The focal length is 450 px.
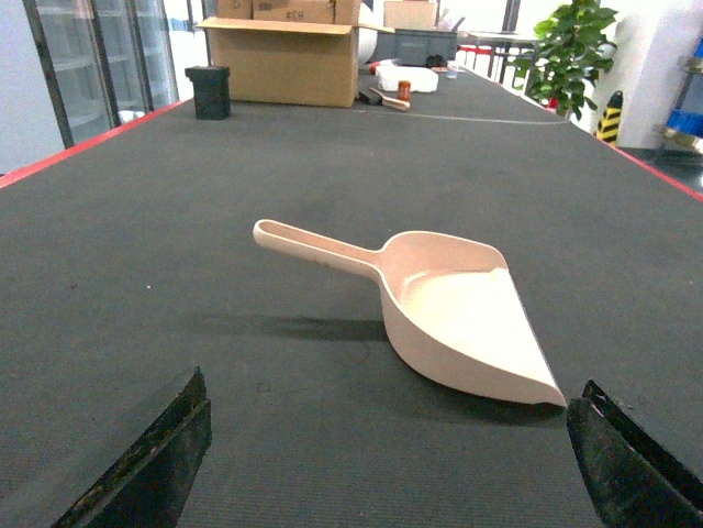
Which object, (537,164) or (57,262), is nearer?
(57,262)

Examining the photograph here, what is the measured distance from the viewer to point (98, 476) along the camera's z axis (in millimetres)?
66

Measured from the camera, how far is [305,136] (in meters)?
1.197

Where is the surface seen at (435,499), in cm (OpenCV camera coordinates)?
(4.8, 15.0, 28.9)

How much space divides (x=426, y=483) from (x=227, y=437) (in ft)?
0.483

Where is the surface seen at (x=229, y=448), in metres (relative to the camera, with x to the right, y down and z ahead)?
(-0.096, 0.127, 0.317)

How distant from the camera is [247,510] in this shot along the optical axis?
277 millimetres

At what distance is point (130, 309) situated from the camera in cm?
45.8

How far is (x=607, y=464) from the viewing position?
0.088m

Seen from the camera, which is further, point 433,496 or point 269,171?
point 269,171

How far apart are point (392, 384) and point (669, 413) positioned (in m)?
0.224

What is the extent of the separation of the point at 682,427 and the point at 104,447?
0.408m

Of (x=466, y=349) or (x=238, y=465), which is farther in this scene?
(x=466, y=349)

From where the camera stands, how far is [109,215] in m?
0.681

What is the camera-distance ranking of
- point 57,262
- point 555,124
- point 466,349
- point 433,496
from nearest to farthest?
point 433,496
point 466,349
point 57,262
point 555,124

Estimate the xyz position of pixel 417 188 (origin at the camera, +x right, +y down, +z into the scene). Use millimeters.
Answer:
(105, -159, 836)

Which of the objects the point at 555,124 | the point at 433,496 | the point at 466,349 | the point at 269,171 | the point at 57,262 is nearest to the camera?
the point at 433,496

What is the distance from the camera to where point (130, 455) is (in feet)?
0.238

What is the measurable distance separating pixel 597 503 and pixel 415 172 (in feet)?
2.857

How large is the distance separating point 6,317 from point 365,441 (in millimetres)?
387

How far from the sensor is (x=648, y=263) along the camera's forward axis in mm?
581

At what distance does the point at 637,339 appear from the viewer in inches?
17.19

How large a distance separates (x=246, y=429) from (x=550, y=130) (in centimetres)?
128.5
